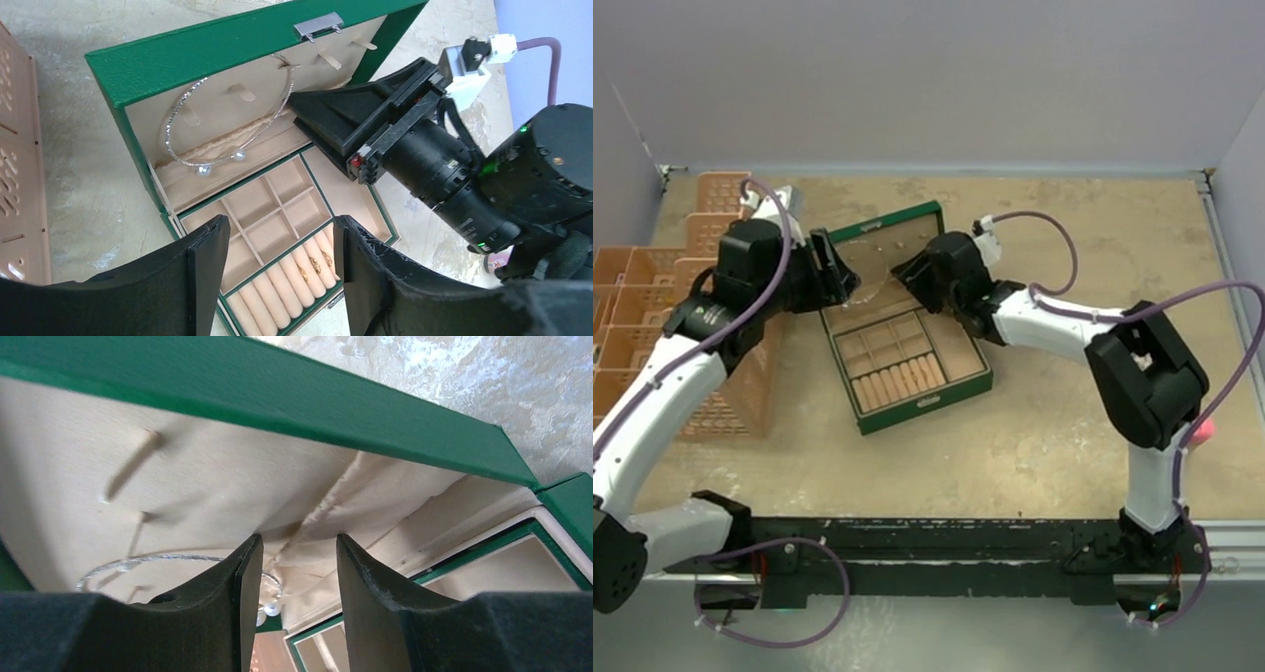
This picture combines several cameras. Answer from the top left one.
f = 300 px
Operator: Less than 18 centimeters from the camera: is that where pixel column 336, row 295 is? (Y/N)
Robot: N
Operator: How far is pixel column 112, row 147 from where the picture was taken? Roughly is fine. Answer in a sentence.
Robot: The camera is 30 centimeters from pixel column 112, row 147.
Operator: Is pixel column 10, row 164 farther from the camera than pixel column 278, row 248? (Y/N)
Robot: N
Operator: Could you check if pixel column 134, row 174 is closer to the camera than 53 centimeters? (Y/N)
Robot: Y
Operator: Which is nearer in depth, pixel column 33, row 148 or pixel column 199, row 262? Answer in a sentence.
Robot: Pixel column 199, row 262 is the nearer one.
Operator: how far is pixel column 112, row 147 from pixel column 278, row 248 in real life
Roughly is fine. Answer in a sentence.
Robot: They're about 20 centimeters apart.
